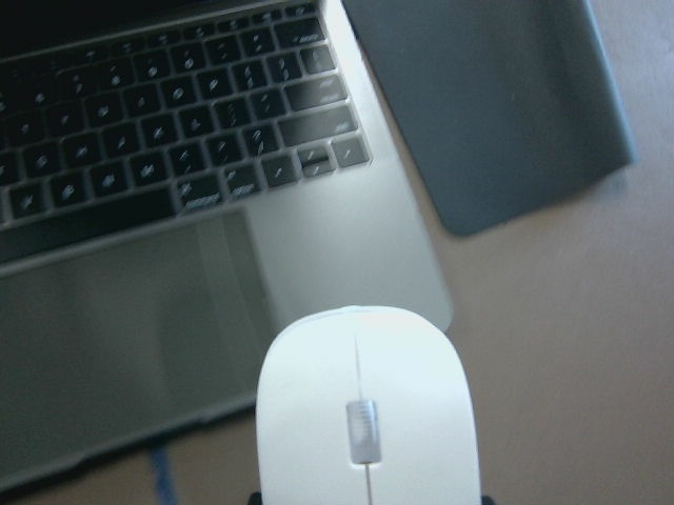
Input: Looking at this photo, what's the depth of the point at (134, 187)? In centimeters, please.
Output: about 24.3 cm
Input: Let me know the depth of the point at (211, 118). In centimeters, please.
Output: about 25.6 cm
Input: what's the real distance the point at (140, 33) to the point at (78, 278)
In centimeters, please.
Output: about 13.6 cm
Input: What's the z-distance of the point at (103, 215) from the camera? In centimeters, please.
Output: about 23.9 cm
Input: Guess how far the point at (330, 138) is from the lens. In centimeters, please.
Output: about 26.0 cm
